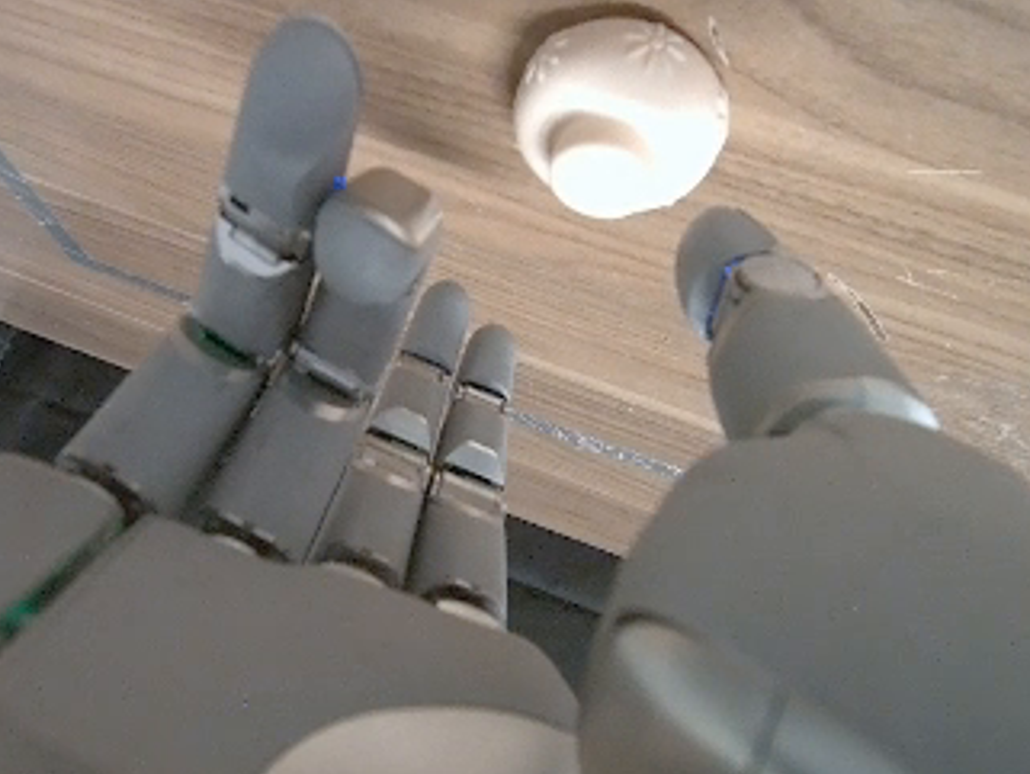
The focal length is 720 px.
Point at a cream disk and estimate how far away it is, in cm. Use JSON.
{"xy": [627, 114], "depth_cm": 16.1}
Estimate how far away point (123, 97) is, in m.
0.262
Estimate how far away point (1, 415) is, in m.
0.691
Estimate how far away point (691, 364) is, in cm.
28.7
